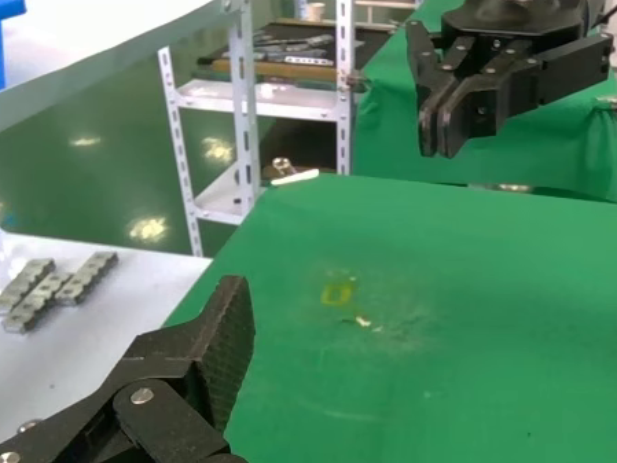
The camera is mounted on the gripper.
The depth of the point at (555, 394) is 51.9 centimetres.
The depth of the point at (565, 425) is 48.8 centimetres.
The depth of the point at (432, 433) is 49.2 centimetres.
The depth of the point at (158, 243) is 220.5 centimetres.
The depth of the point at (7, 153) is 285.8 centimetres.
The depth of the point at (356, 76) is 136.7 centimetres.
